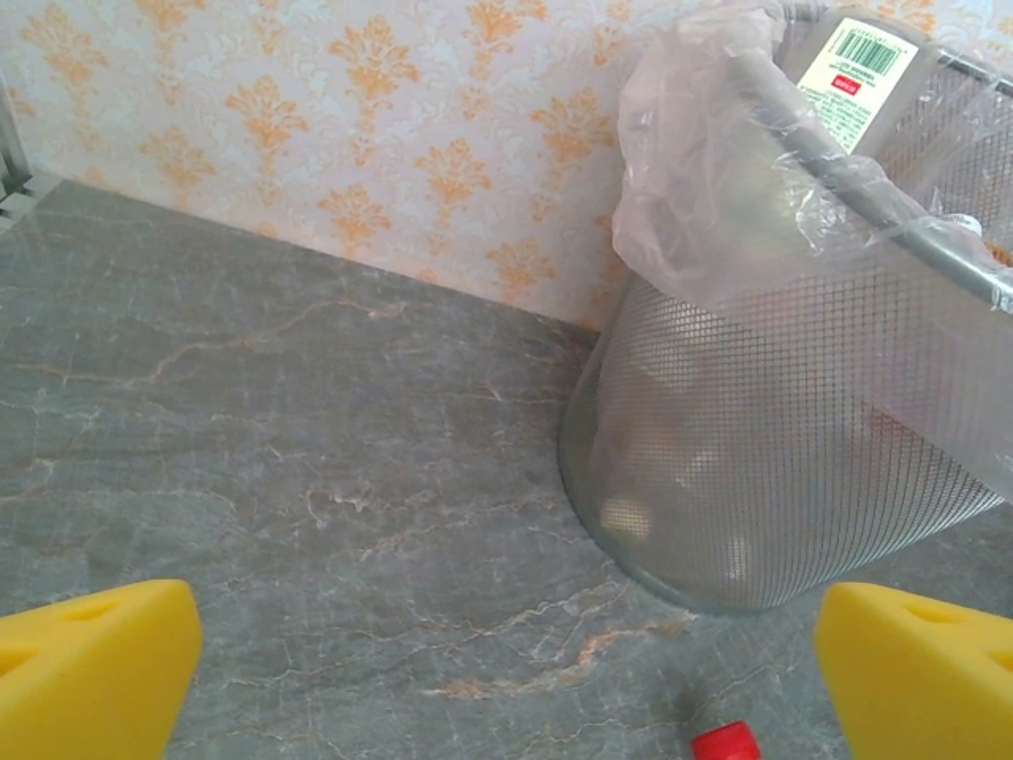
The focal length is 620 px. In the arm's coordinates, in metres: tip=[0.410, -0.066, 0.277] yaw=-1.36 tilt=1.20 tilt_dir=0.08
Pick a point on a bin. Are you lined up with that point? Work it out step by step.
Bin: at (792, 396)
Spot straight below the gripper: below the picture
Error right in the picture ≈ 0.145 m
Error up in the picture ≈ 0.131 m
Picture right, in the arm's axes = (cos(yaw), sin(yaw)) = (cos(-1.36), sin(-1.36)) = (0.209, -0.978)
Picture up, in the arm's axes = (-sin(yaw), cos(yaw)) = (0.978, 0.209)
Move = error right × picture right + error up × picture up = 0.145 × (0.209, -0.978) + 0.131 × (0.978, 0.209) = (0.158, -0.114) m
Target = tip + move = (0.410, -0.066) + (0.158, -0.114) = (0.568, -0.180) m
Length of the move = √(0.158² + (-0.114)²) = 0.195 m
Lined up (within 0.02 m)? 0.195 ≥ 0.02, so no
